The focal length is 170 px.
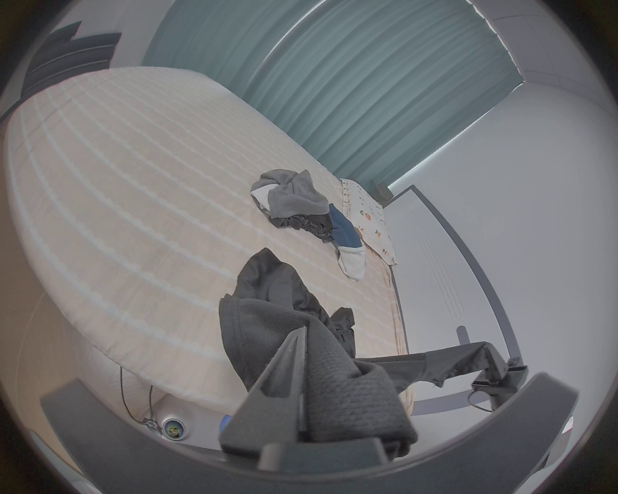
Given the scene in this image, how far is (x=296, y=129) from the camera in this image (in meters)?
1.345

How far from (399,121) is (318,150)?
0.811 m

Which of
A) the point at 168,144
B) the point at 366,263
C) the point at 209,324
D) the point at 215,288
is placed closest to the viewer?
the point at 209,324

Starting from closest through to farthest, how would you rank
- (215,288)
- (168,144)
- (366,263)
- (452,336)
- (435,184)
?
(215,288), (168,144), (452,336), (366,263), (435,184)

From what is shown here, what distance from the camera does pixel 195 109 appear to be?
50.8cm

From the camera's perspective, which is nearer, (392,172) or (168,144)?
(168,144)

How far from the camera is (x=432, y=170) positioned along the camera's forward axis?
1.144 metres

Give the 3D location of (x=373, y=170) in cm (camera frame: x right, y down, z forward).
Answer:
(67.1, -77.7, 155.3)

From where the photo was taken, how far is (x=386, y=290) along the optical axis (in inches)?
31.55

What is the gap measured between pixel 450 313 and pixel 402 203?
0.938 m

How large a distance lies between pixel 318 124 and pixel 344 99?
32.9cm

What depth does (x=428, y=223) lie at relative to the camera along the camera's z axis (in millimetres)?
892

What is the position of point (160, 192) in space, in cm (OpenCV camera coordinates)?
(-32.5, -12.1, 28.3)

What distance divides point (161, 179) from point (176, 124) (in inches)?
11.86

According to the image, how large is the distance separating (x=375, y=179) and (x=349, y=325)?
1619 mm

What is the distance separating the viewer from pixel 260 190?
47.7 cm

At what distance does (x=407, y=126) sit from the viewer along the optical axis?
1.172m

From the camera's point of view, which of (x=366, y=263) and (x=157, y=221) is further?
(x=366, y=263)

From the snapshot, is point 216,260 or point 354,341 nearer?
point 216,260

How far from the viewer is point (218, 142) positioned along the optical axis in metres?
0.503

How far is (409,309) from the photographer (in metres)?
0.702

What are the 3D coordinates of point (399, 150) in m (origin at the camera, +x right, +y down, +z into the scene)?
(0.886, -0.931, 1.346)

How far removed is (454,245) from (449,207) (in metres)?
0.315
